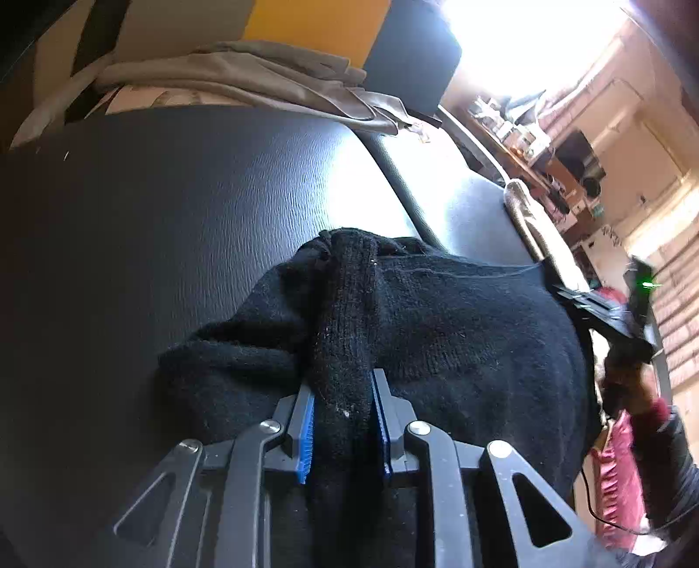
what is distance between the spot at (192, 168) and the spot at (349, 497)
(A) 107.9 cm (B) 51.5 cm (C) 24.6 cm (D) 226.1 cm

(C)

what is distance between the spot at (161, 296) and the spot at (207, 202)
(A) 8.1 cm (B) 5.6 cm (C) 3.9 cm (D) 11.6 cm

(A)

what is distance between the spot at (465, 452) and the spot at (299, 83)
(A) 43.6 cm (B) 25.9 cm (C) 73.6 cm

(C)

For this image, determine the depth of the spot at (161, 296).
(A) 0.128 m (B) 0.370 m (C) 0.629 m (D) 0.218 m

(A)

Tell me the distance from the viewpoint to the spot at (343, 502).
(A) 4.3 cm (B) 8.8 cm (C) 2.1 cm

(B)

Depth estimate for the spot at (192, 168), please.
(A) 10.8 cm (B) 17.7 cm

(B)

